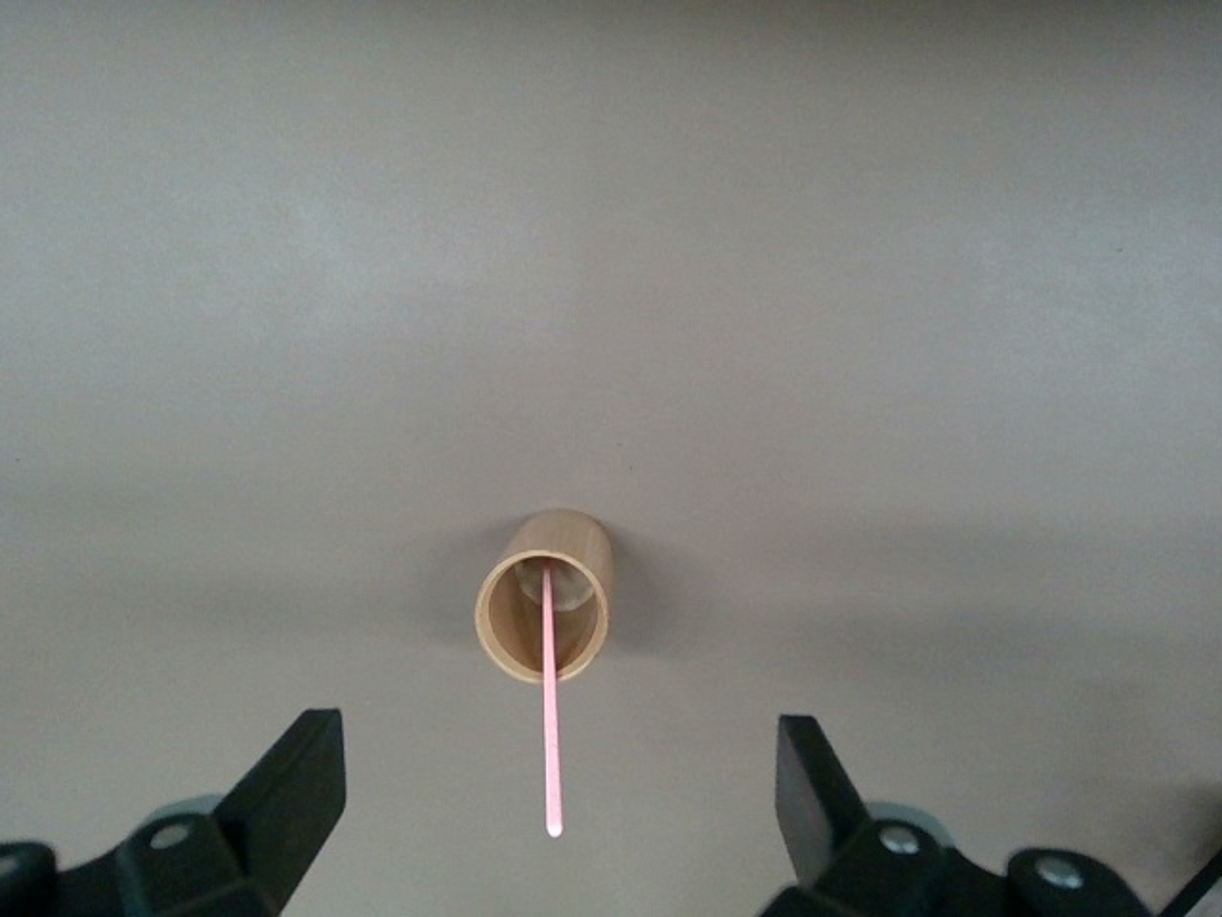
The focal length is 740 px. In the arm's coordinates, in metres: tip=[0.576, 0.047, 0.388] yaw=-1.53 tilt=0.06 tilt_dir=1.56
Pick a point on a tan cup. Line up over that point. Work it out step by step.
Tan cup: pixel (566, 535)
Spot straight below the gripper: (625, 482)
Gap right in the picture ≈ -0.036 m
Gap up in the picture ≈ -0.024 m
Picture right, in the arm's axes = (cos(yaw), sin(yaw)) = (cos(-1.53), sin(-1.53)) = (0.041, -0.999)
Picture up, in the arm's axes = (-sin(yaw), cos(yaw)) = (0.999, 0.041)
Move = gap right × picture right + gap up × picture up = -0.036 × (0.041, -0.999) + (-0.024) × (0.999, 0.041) = (-0.025, 0.035) m
New position = tip + move = (0.576, 0.047) + (-0.025, 0.035) = (0.551, 0.082) m
Distance to move = √((-0.025)² + 0.035²) = 0.043 m
Lined up to begin with (within 0.02 m)? 0.043 ≥ 0.02, so no
